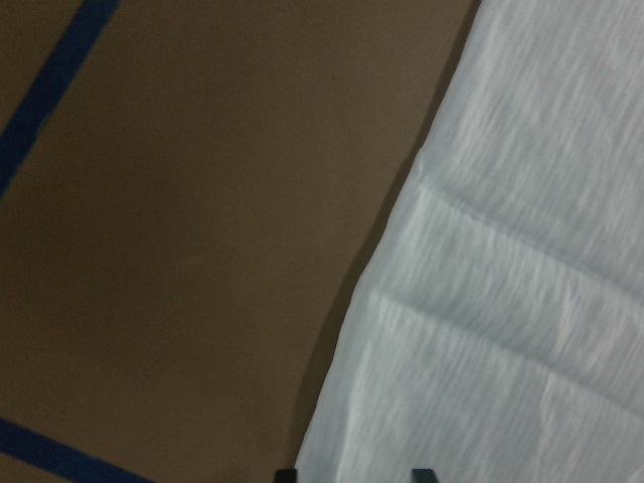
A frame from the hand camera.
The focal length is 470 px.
point (176, 121) camera range (cm): 16.1
point (393, 140) camera range (cm): 17.6
point (212, 228) camera range (cm): 16.3
point (544, 388) camera range (cm): 18.7
